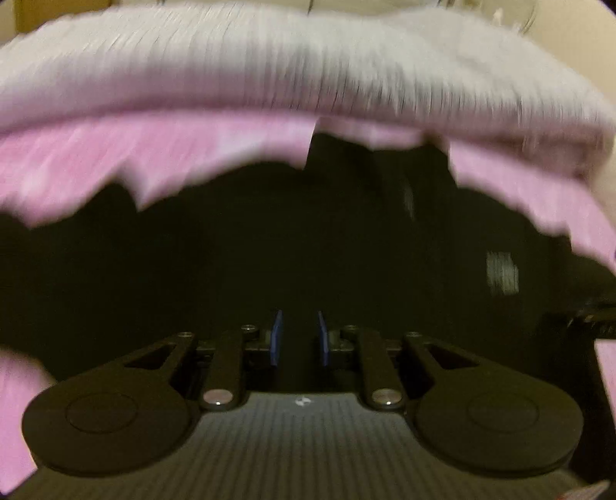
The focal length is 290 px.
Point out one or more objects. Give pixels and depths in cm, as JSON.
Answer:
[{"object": "black garment", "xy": [270, 246], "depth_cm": 19.4}, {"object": "pink rose-print blanket", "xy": [96, 154], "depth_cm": 24.9}]

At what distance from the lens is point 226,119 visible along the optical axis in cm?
31.7

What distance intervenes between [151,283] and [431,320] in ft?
0.615

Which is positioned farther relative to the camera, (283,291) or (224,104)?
(224,104)

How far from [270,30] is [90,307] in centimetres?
36.6

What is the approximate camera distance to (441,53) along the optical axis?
402 mm

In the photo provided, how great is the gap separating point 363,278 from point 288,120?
0.238m

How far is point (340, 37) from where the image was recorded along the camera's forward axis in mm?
324

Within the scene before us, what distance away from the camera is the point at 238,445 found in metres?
0.045

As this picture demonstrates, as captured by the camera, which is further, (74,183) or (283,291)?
(74,183)

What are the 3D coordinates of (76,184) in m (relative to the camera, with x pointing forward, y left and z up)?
(0.218, 0.229, 0.061)

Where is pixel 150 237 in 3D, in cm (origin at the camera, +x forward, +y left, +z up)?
(18.2, 10.7, 0.5)

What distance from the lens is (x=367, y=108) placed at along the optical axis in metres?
0.374

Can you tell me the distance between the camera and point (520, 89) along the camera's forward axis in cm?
35.5

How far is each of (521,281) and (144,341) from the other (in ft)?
1.026

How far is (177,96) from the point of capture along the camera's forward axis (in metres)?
0.320

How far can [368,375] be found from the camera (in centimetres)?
7.1

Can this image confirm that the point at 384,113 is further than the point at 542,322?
Yes
